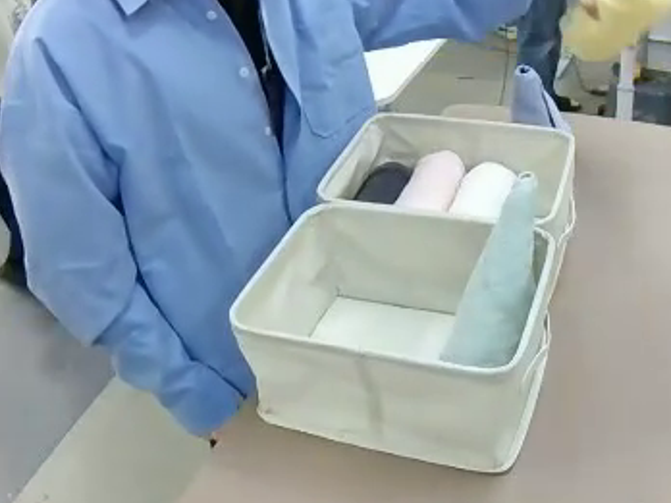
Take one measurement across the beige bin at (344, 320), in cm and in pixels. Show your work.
Real span ≈ 26.0 cm
Edge pixels: (370, 448), (408, 214)
Apparent span = √((408 − 370)² + (448 − 214)²) = 237 px
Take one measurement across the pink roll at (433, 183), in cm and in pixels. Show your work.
Real span ≈ 6.3 cm
Edge pixels: (414, 173), (456, 195)
Apparent span = √((456 − 414)² + (195 − 173)²) = 47 px
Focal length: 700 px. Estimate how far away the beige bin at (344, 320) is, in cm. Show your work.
Distance from the camera = focal length × real span / apparent span = 700 × 26.0 / 237 = 76.8 cm
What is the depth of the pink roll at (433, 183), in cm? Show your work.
Distance from the camera = focal length × real span / apparent span = 700 × 6.3 / 47 = 93.8 cm
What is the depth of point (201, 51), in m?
0.621
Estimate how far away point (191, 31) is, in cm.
61.2
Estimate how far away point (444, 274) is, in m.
0.789
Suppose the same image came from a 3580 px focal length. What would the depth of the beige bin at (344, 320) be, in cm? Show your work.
Distance from the camera = focal length × real span / apparent span = 3580 × 26.0 / 237 = 392.7 cm
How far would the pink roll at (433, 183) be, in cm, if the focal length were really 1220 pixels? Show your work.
Distance from the camera = focal length × real span / apparent span = 1220 × 6.3 / 47 = 163.5 cm
